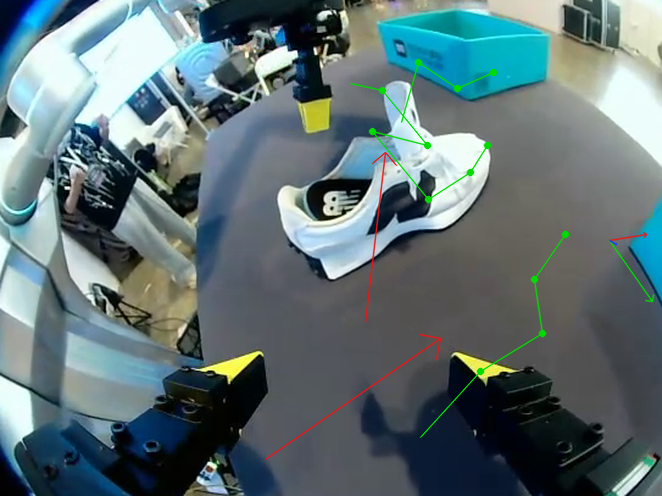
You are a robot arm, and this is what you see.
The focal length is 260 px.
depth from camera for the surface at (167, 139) ~3262 mm
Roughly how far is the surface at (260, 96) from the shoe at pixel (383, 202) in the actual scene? ~2789 mm
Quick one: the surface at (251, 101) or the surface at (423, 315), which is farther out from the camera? the surface at (251, 101)
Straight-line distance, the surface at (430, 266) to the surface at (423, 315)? ~60 mm
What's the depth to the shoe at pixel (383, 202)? ~261 mm
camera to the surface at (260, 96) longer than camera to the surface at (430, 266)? yes
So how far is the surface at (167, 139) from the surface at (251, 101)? ~2023 mm
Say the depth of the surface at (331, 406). ~249 mm
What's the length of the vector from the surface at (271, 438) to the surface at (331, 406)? ~98 mm
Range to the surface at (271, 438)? ~251 mm
